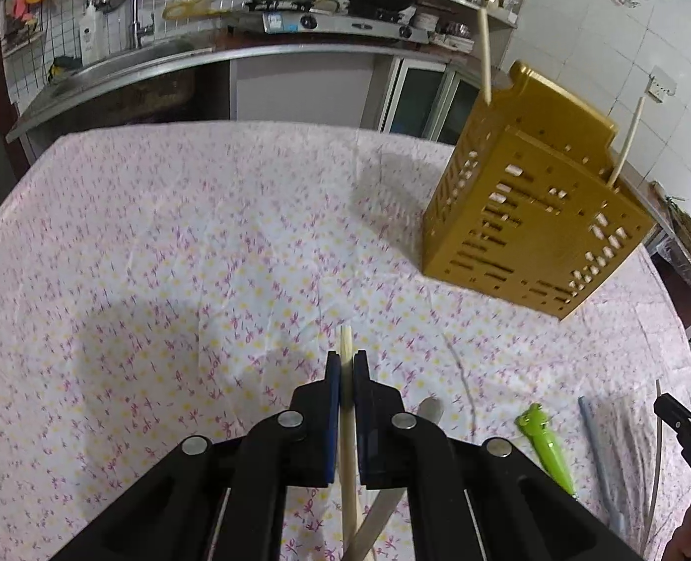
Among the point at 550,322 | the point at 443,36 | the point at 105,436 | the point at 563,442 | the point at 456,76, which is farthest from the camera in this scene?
the point at 443,36

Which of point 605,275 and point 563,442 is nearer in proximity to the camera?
point 563,442

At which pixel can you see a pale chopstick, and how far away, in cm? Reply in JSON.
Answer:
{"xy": [346, 340], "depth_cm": 12.3}

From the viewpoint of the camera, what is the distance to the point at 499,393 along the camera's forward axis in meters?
0.178

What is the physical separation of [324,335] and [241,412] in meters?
0.068

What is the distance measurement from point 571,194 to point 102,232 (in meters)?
0.339

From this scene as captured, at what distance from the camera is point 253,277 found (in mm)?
195

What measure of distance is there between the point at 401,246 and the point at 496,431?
0.155 metres

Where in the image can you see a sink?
(113, 64)

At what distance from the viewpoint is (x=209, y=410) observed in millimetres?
141

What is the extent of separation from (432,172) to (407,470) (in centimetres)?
31.4

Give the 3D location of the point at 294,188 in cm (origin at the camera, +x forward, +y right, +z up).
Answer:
(25.5, -4.4, 8.0)

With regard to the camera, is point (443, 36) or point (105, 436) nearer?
point (105, 436)

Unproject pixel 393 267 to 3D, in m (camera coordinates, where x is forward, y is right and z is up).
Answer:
(0.225, 0.035, 0.010)

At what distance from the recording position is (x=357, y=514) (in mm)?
86

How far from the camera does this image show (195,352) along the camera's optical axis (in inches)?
6.21

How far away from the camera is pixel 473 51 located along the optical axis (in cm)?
130.4

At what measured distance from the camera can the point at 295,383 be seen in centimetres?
16.1

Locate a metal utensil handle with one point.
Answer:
[426, 411]

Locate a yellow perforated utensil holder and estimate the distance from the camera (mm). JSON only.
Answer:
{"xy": [530, 223], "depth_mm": 170}

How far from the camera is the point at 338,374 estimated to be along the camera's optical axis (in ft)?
0.340
